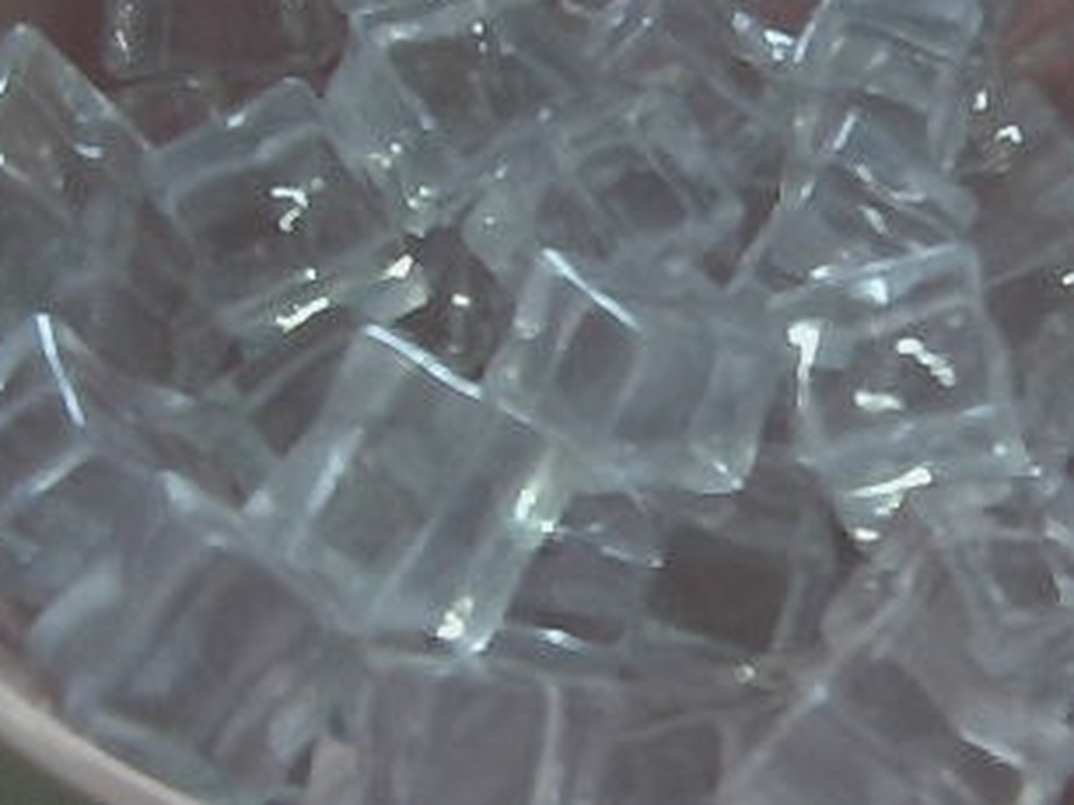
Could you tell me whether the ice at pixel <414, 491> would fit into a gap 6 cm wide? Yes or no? Yes
